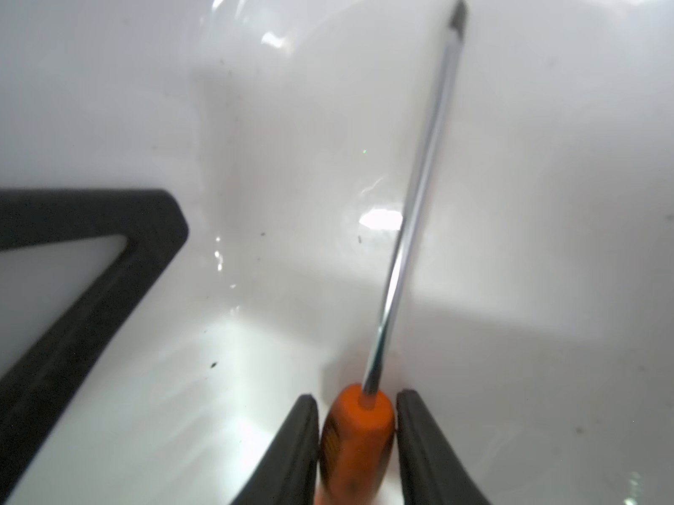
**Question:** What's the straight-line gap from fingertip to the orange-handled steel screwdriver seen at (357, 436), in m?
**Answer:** 0.007 m

